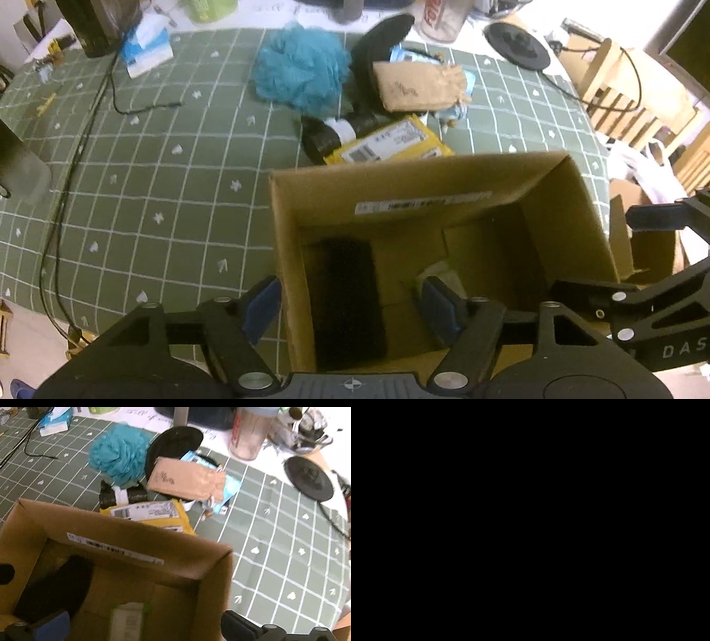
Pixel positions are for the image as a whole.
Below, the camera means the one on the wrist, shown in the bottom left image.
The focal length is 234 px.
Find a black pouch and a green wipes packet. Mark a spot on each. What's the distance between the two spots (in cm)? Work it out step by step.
Black pouch: pixel (174, 443), depth ≈ 40.2 cm
Green wipes packet: pixel (126, 632), depth ≈ 32.2 cm
Difference in the image plane ≈ 33.3 cm
Depth difference = 40.2 − 32.2 = 8.0 cm
Total distance = √(difference in the image plane² + depth difference²) = √(33.3² + 8.0²) = 34.2 cm
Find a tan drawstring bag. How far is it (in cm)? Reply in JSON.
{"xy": [186, 480], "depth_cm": 36.6}
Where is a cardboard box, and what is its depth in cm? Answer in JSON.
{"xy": [118, 539], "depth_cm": 26.1}
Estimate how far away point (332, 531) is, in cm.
39.8
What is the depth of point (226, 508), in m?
0.420
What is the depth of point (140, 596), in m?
0.360
